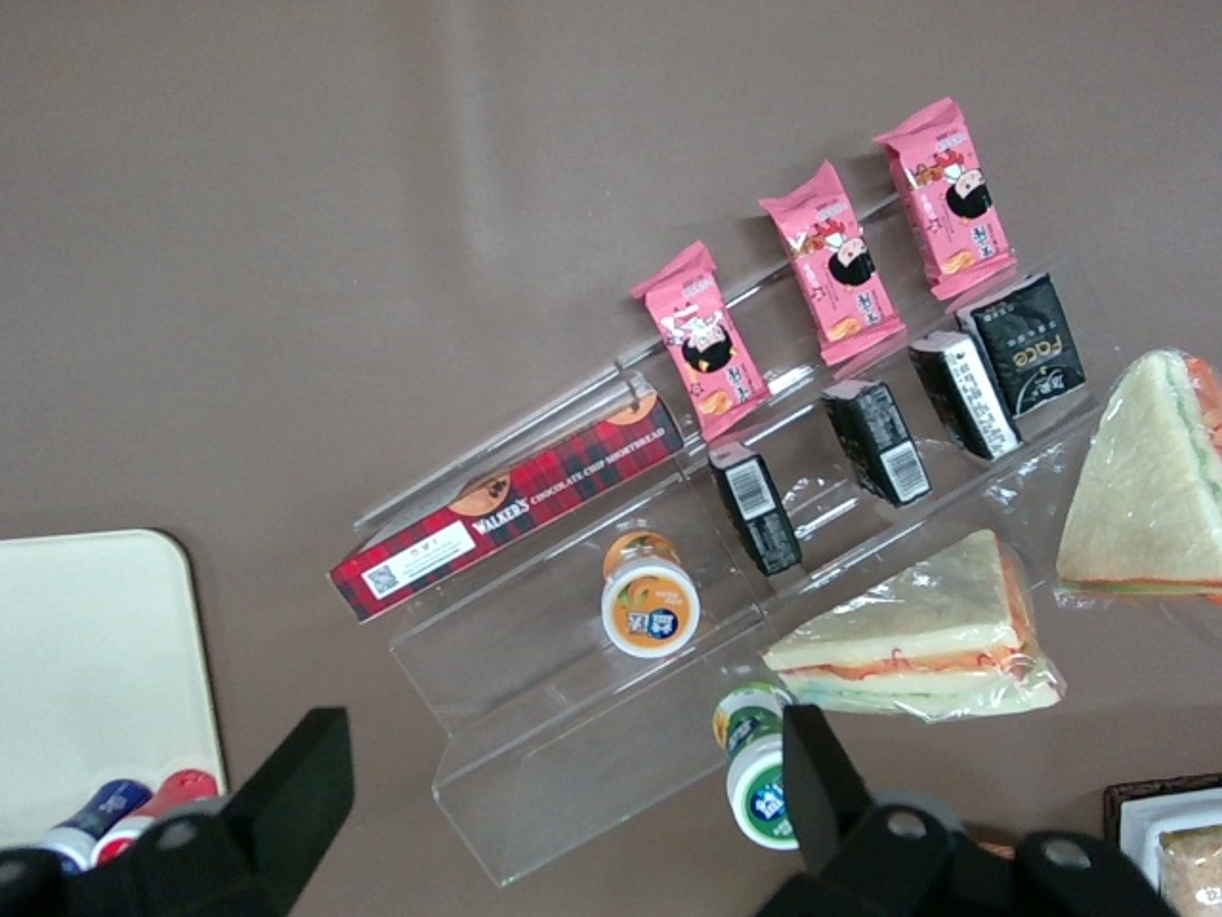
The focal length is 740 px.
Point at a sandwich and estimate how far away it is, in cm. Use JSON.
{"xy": [1142, 526], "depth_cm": 37.2}
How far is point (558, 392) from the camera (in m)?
0.56
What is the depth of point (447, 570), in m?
0.47
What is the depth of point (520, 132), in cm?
53.6
